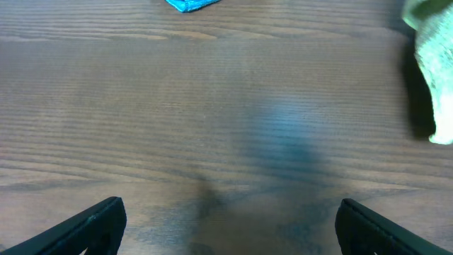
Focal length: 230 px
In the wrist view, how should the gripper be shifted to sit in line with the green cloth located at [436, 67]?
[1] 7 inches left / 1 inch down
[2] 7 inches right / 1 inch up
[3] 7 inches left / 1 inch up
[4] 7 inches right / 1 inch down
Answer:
[2]
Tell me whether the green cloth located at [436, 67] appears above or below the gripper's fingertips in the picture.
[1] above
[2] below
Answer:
[1]
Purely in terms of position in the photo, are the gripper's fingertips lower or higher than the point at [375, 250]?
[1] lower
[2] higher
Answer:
[2]
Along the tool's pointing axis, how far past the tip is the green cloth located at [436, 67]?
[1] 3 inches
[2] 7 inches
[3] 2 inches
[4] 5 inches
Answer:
[4]
